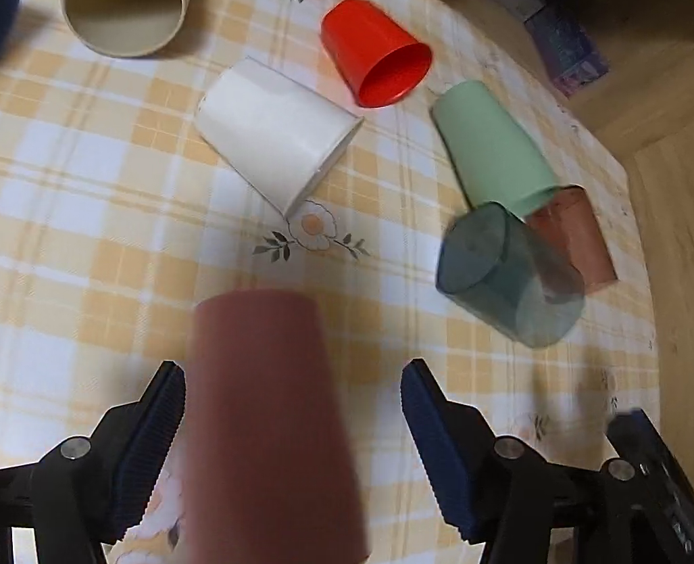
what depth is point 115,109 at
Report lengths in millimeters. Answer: 182mm
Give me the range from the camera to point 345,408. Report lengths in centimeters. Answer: 21.2cm
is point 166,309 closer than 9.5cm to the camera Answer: Nope
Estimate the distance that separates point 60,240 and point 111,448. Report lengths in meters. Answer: 0.129m
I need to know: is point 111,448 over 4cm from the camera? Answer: Yep
